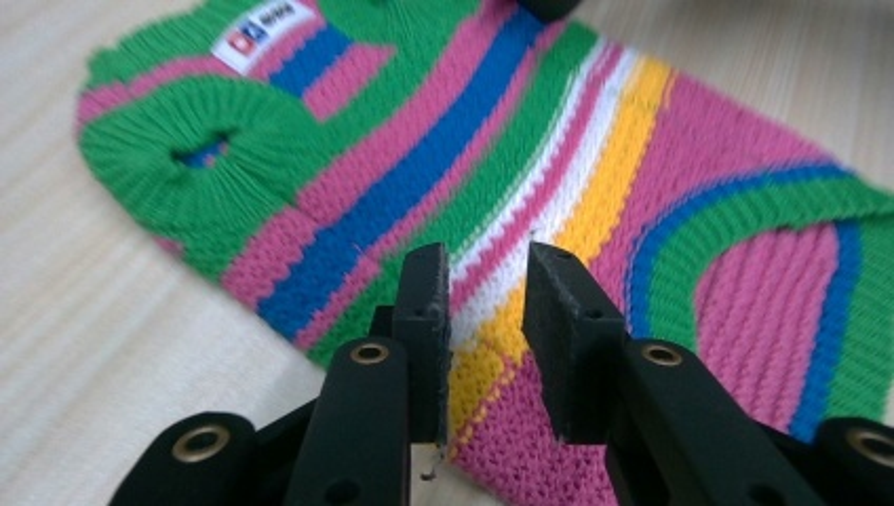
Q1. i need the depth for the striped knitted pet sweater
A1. roughly 14.2 centimetres

